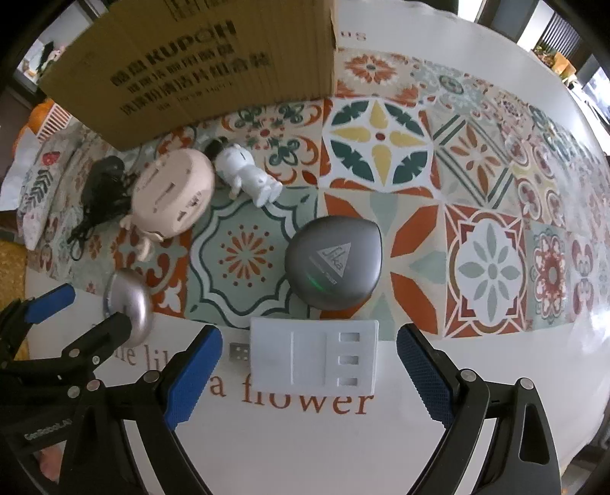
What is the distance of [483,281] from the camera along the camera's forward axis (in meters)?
0.139

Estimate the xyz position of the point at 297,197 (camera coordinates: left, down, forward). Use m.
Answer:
(0.008, -0.045, 0.158)

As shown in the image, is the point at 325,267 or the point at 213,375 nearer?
the point at 325,267

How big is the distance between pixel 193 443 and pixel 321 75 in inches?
12.57

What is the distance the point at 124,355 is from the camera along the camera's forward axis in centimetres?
15.5

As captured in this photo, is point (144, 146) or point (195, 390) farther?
point (144, 146)

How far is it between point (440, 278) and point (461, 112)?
170 mm

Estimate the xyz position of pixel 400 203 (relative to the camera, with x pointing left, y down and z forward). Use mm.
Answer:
(-64, -41, 152)

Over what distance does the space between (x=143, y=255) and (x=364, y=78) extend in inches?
9.53

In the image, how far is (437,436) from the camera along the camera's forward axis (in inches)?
4.98

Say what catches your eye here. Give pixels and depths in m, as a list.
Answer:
- grey earbud case [334, 263]: 0.123 m
- white USB hub [315, 358]: 0.128 m
- patterned tablecloth [477, 236]: 0.144 m

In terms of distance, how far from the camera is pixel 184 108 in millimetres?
147

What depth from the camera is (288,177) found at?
6.33 inches

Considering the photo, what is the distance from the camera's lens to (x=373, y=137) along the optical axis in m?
0.160

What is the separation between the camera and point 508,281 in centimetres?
13.6

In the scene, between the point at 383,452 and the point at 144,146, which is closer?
the point at 383,452

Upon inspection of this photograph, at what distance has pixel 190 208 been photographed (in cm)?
13.4

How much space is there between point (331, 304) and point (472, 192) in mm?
143
